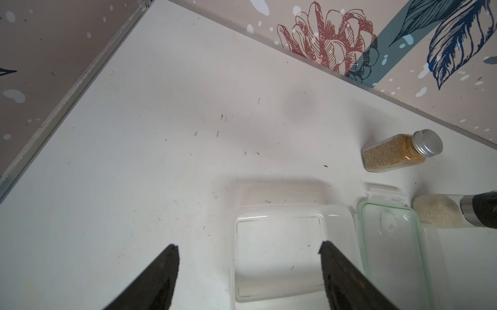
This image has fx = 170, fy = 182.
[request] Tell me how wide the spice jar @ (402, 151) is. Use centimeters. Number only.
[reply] 5.6
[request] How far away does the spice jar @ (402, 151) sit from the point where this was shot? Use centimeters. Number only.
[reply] 30.6
